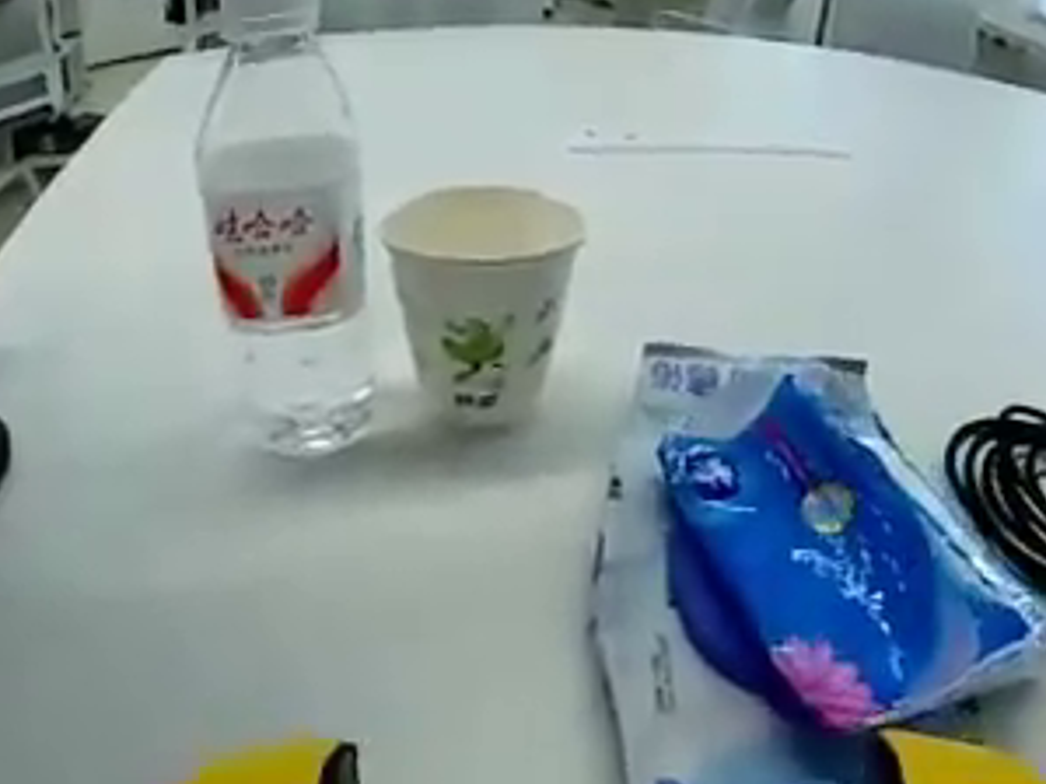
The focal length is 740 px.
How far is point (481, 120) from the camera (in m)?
0.603
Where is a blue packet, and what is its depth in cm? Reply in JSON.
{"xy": [827, 586], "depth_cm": 20.9}
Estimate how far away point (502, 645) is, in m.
0.215
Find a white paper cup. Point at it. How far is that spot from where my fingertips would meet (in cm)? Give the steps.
Where the fingertips would meet: at (598, 709), depth ≈ 12.4 cm
White paper cup: at (502, 288), depth ≈ 24.3 cm
Forward = object depth − fingertip depth = 24.3 − 12.4 = 11.9 cm
Right of the fingertips ≈ -3.5 cm
Down from the fingertips ≈ -9.6 cm
Distance = √(forward² + right² + down²) = √(11.9² + (-3.5)² + (-9.6)²) = 15.7 cm
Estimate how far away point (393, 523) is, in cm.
24.7
